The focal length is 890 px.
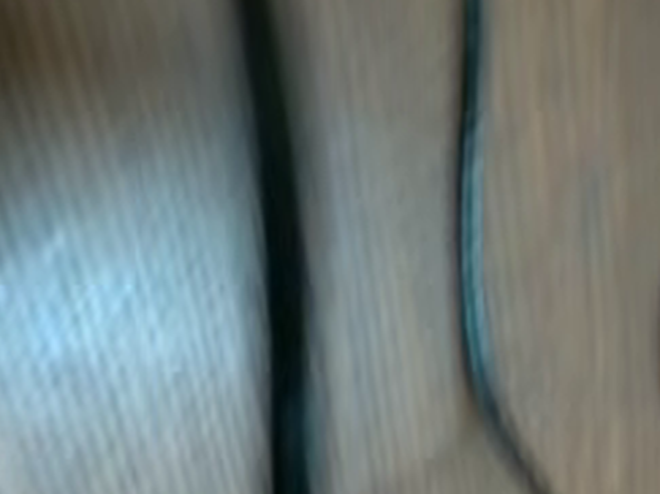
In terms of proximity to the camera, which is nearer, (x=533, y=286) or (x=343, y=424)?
(x=343, y=424)

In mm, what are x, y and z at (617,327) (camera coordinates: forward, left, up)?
(252, -82, -23)

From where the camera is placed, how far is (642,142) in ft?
0.774

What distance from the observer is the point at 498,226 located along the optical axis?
8.58 inches

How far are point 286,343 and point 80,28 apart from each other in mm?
80

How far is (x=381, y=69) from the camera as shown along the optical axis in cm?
18.9

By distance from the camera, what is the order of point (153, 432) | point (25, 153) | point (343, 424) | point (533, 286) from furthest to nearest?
1. point (533, 286)
2. point (343, 424)
3. point (153, 432)
4. point (25, 153)

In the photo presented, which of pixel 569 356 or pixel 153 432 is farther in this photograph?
pixel 569 356

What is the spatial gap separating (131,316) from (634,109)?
14.0 cm

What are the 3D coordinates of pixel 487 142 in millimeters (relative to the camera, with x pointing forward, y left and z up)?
(209, -37, 25)

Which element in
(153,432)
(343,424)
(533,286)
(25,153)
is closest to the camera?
(25,153)

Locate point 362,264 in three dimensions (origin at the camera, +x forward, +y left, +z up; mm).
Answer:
(200, -7, -4)

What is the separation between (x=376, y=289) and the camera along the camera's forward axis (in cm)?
20.4

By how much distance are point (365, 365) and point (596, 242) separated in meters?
0.075

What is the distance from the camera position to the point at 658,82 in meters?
0.233

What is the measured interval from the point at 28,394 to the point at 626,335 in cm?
16.7

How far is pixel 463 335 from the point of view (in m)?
0.222

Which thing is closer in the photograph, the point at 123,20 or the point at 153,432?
the point at 123,20

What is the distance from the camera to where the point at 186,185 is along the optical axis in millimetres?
173

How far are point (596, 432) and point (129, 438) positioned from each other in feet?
0.471

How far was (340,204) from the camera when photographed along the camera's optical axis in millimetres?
193

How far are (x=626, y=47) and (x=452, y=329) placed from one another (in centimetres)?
8.4

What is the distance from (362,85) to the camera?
18.7 cm
